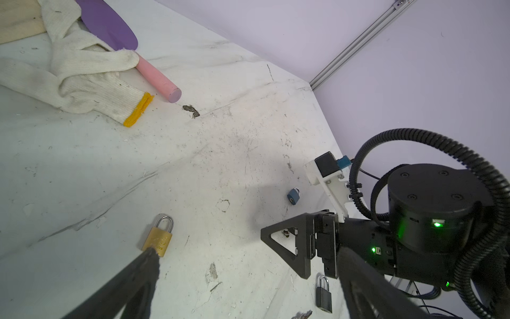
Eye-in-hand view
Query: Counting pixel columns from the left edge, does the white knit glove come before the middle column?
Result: Yes.
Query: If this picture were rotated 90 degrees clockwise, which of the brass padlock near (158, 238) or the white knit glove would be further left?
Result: The brass padlock.
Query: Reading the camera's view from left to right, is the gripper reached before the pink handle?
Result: No.
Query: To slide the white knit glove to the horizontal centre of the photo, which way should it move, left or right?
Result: Right.
